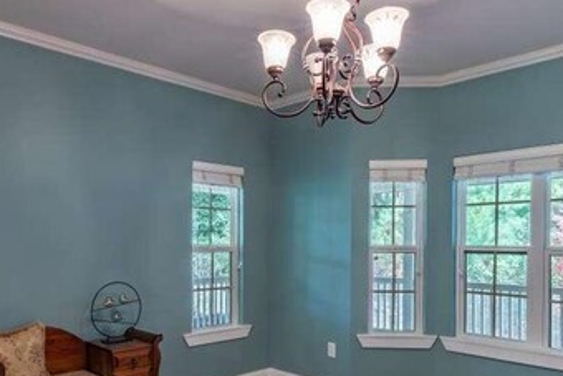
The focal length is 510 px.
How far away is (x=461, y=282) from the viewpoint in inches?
163

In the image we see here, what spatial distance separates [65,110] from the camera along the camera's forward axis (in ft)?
11.7

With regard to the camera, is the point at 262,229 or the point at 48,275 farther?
the point at 262,229

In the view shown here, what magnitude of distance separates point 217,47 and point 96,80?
3.05 feet

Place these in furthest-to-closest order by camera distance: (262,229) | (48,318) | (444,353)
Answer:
(262,229) > (444,353) > (48,318)

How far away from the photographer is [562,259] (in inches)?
146

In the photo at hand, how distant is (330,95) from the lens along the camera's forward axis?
2.17 m

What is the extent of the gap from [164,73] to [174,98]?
8.5 inches

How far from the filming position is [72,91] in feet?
11.8

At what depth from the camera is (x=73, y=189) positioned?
3540 mm

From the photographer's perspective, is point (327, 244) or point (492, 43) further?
point (327, 244)

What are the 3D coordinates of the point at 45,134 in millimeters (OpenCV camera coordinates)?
(-1614, -352, 3432)

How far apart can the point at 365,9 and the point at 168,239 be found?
226 centimetres

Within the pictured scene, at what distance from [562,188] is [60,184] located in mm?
3569

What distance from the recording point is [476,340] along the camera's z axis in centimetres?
399

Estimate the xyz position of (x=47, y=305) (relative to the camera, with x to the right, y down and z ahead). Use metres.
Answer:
(-1.61, 0.81, 3.31)

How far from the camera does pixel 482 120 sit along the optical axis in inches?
163

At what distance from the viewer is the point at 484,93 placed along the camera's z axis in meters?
4.17

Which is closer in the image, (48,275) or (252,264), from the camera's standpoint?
(48,275)

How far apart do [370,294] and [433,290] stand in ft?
1.69

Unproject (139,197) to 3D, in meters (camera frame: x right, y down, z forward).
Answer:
(-1.12, 0.09, 3.94)

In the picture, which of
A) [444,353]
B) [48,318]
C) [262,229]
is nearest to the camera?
[48,318]

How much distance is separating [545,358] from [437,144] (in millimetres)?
1837
